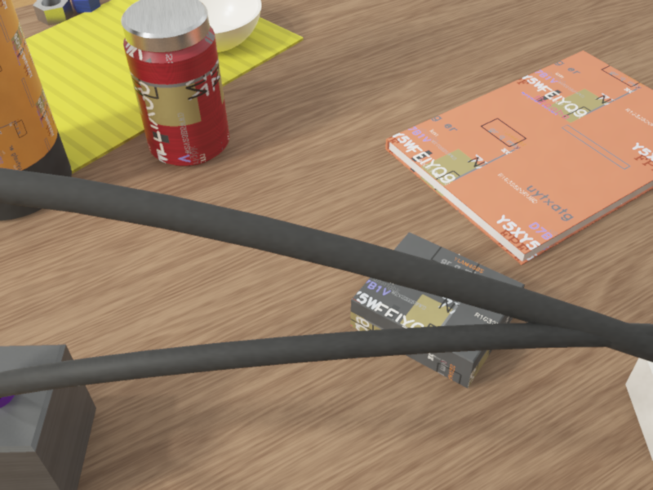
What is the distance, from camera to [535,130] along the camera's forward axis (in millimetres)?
585

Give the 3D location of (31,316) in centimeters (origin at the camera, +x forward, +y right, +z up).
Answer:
(47.6, -19.6, -4.7)

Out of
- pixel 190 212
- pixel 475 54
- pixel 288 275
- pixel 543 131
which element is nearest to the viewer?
pixel 190 212

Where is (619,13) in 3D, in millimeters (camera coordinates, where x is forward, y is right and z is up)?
(735, 300, 237)

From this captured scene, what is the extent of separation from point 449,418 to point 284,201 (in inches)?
8.46

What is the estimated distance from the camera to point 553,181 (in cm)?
54.1

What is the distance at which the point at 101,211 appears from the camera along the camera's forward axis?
0.240 meters

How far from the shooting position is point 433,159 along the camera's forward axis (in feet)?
1.842

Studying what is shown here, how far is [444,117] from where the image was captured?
0.600 meters

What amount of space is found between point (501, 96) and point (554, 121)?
0.052 meters

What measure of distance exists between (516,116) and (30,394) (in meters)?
0.430

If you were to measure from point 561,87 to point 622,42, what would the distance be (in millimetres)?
124

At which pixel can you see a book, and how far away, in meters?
(539, 153), 0.564 meters

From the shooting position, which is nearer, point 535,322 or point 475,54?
point 535,322

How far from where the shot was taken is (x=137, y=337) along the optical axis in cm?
46.2

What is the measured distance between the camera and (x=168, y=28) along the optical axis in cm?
49.7

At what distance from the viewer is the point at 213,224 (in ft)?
0.794

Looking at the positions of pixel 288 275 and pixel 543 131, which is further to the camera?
pixel 543 131
